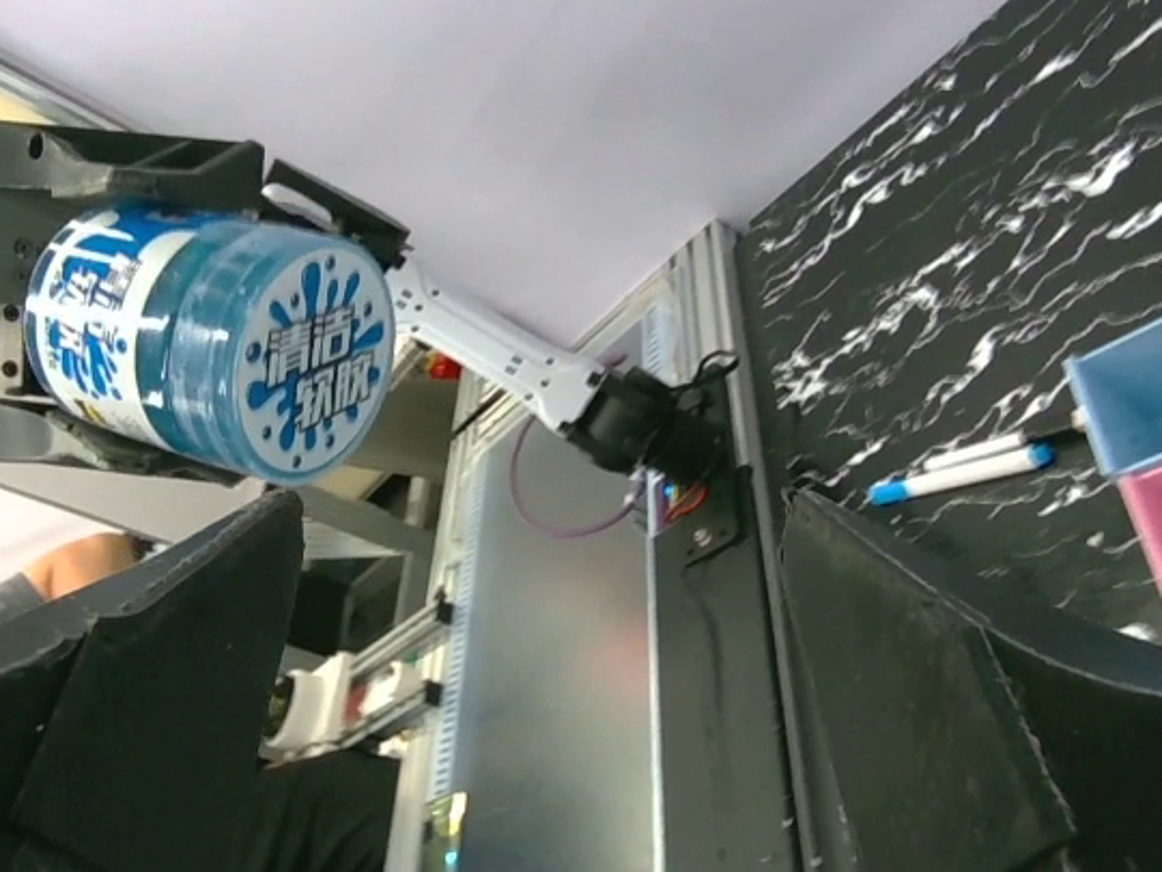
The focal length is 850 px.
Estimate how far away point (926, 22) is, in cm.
75.9
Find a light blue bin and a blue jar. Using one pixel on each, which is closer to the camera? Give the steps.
Light blue bin: at (1150, 392), depth ≈ 44.1 cm
Blue jar: at (227, 341), depth ≈ 18.6 cm
Comparison: 18.6 < 44.1
Answer: blue jar
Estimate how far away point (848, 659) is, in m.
0.110
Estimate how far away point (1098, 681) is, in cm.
6.3
